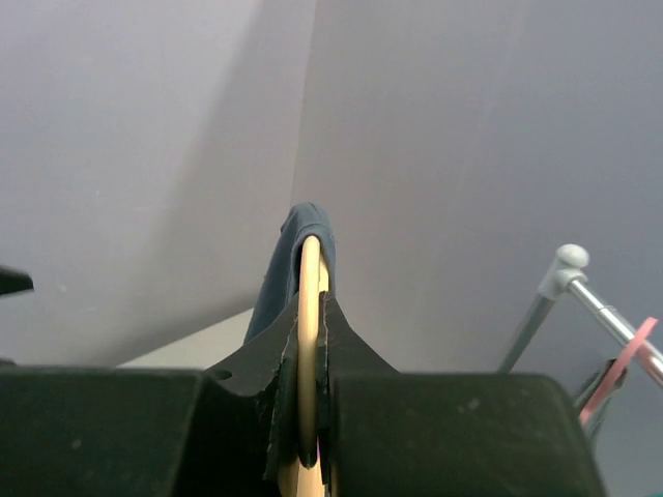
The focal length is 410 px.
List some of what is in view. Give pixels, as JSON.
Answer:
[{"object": "hanger", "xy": [308, 311]}]

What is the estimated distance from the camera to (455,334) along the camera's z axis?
777mm

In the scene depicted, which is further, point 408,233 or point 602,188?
point 408,233

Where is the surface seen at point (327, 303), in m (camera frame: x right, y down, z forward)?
(-0.001, 0.015, 0.127)

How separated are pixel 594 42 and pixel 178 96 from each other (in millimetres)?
605

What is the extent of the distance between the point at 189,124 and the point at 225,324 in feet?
1.56

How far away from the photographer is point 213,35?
659 millimetres

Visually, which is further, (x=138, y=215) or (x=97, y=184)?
(x=138, y=215)

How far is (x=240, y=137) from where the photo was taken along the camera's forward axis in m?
0.79

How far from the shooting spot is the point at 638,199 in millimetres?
512

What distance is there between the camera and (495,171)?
0.63 meters

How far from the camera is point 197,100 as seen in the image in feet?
2.28

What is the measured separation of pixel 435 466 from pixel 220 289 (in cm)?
97.6

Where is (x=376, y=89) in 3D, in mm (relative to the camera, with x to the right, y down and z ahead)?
(81, -300, 734)

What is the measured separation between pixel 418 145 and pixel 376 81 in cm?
14.1

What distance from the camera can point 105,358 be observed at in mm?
832

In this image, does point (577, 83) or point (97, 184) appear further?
point (97, 184)

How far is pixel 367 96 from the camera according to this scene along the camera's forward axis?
0.75 metres
